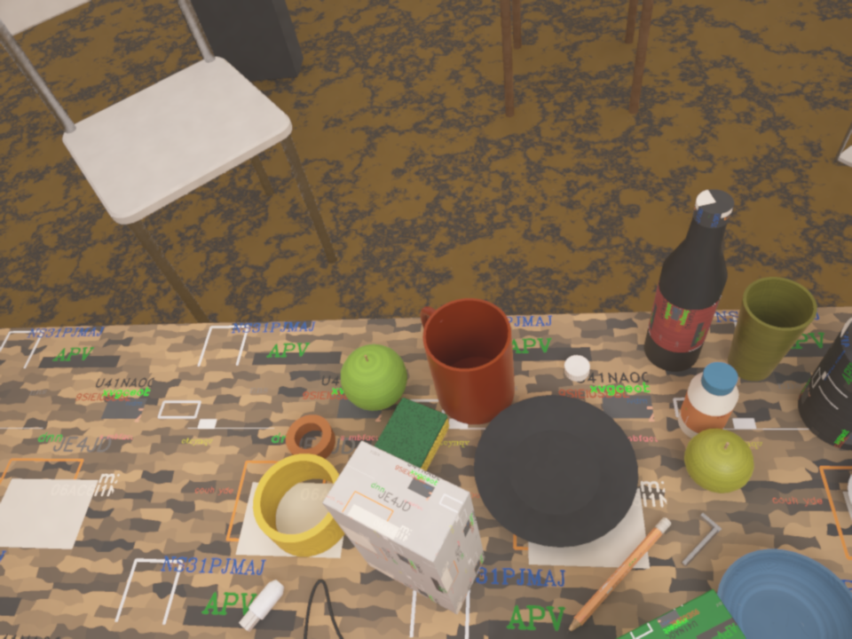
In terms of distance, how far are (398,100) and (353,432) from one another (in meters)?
1.716

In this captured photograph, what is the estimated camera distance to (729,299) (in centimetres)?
155.4

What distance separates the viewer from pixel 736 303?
1.543 meters

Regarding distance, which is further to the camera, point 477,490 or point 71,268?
point 71,268

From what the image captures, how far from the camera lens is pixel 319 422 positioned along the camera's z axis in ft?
2.379

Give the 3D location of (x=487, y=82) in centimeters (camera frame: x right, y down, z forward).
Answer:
(21.0, -80.8, 220.0)

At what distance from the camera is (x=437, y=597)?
58.3cm

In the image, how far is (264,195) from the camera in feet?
6.618

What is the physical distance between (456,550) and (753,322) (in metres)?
0.359

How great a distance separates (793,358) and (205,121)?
1.305 metres

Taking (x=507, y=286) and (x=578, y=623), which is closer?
(x=578, y=623)

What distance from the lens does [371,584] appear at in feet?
2.074

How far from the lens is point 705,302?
61.9 cm

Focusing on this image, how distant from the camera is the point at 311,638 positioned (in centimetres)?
61.1

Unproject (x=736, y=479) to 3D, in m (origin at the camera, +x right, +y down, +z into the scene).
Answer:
(0.287, 0.148, 0.599)

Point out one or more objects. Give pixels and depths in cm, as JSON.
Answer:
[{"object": "bottle", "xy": [709, 399], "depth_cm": 61.4}]

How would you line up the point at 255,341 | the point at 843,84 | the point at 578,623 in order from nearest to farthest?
the point at 578,623, the point at 255,341, the point at 843,84

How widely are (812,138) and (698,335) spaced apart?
1.512m
